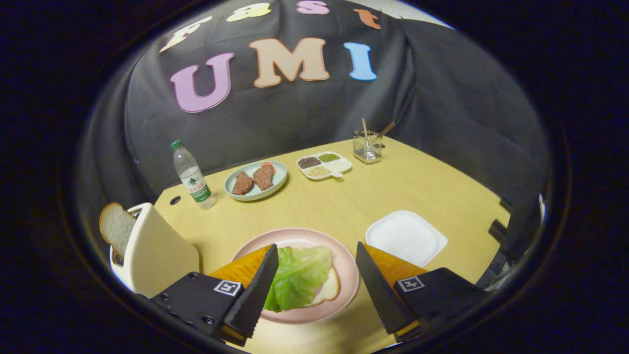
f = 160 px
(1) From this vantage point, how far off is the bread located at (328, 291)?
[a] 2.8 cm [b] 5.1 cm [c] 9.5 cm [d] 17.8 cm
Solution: [d]
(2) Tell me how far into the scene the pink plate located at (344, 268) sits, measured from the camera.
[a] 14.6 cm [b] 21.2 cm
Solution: [b]
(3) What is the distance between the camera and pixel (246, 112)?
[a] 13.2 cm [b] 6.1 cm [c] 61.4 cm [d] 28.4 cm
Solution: [c]
